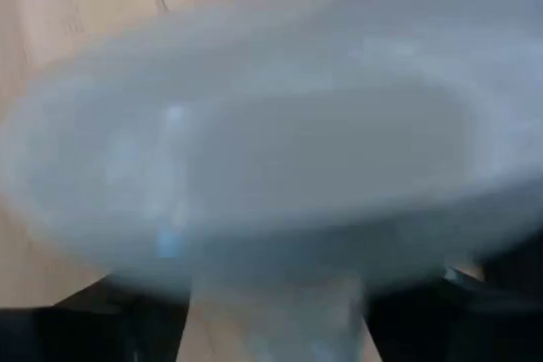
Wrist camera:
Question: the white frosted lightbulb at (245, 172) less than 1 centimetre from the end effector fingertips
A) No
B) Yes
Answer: A

